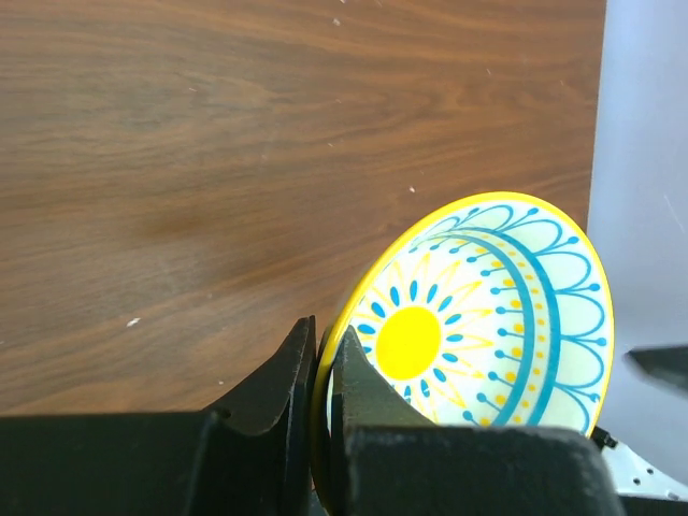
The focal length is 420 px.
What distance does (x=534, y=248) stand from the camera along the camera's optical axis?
0.520 ft

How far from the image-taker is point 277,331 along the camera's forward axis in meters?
0.365

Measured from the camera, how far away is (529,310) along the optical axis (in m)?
0.173

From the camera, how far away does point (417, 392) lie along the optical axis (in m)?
0.174

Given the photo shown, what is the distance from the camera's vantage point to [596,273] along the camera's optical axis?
0.152m

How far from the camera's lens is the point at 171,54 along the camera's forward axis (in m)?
0.275

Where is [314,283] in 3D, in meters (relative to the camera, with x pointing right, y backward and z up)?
(-0.033, -0.377, -0.020)

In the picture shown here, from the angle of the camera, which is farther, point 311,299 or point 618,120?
point 618,120

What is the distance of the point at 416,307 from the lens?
0.168 meters

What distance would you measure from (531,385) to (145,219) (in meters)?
0.257

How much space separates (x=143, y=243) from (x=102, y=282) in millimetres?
36

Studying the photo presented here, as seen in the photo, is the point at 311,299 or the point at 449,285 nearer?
the point at 449,285

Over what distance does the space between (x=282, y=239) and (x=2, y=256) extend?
0.599 feet

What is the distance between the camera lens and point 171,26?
0.893 feet

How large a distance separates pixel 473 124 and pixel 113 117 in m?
0.350

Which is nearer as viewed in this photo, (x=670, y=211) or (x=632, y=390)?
(x=670, y=211)

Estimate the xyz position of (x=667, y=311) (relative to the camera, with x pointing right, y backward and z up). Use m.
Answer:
(0.493, -0.646, -0.077)
